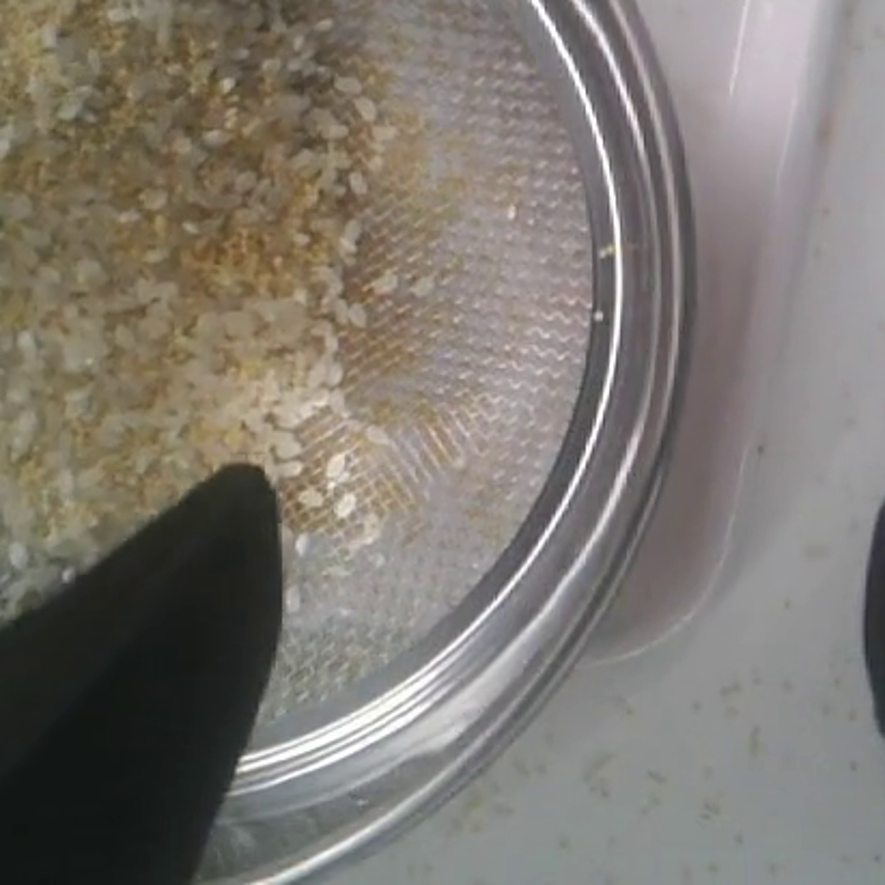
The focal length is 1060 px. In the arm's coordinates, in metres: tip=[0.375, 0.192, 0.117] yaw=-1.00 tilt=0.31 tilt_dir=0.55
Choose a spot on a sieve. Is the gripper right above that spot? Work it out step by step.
Sieve: pixel (517, 377)
Where the gripper would land: (574, 451)
Gap right in the image ~ -0.012 m
Gap up in the image ~ 0.014 m
Image right, in the arm's axes = (cos(yaw), sin(yaw)) = (cos(-1.00), sin(-1.00)) = (0.540, -0.841)
Image up, in the arm's axes = (-sin(yaw), cos(yaw)) = (0.841, 0.540)
Move = gap right * image right + gap up * image up = -0.012 * (0.540, -0.841) + 0.014 * (0.841, 0.540) = (0.005, 0.018) m
Goal = tip + move = (0.375, 0.192) + (0.005, 0.018) = (0.380, 0.210) m
Length of the move = sqrt(0.005**2 + 0.018**2) = 0.019 m
Lined up (within 0.02 m)? 0.019 < 0.02, so yes
